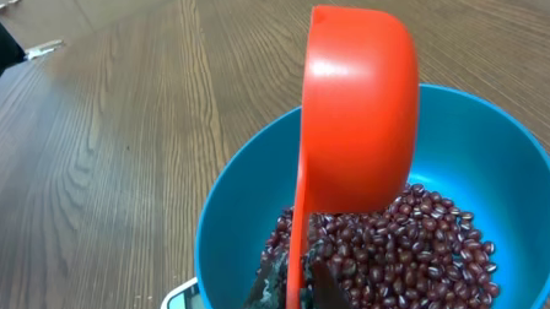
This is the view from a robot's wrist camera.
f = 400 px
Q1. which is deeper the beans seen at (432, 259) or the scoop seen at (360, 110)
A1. the beans

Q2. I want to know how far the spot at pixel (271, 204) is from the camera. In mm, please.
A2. about 252mm

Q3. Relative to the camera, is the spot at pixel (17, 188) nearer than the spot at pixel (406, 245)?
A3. no

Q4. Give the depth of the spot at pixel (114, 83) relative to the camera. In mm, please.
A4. about 637mm

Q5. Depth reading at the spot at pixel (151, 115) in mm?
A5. about 522mm

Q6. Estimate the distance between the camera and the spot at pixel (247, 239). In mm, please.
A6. about 232mm

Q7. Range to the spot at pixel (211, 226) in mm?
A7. about 212mm

